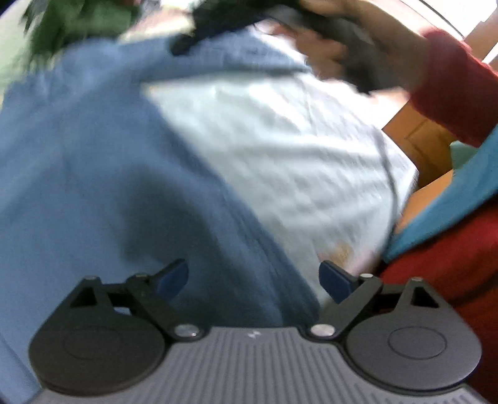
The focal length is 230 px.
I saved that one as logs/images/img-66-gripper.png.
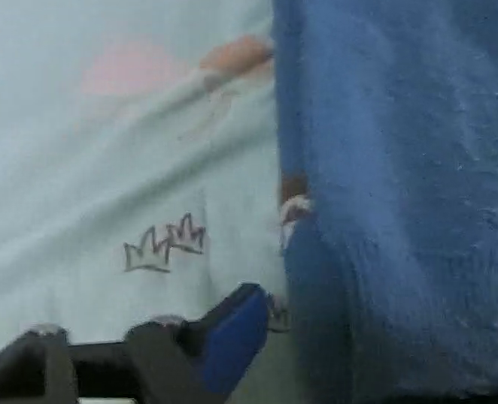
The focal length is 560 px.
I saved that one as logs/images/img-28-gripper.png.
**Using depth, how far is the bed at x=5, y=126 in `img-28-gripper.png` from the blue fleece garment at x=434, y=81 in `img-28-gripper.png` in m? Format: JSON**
{"result_m": 0.194}

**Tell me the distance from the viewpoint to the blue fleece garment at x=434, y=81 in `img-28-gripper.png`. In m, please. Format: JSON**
{"result_m": 0.237}

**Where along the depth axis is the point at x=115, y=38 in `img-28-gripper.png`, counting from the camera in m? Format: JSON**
{"result_m": 0.266}

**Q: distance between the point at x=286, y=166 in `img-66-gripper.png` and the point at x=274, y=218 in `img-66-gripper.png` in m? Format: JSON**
{"result_m": 0.053}

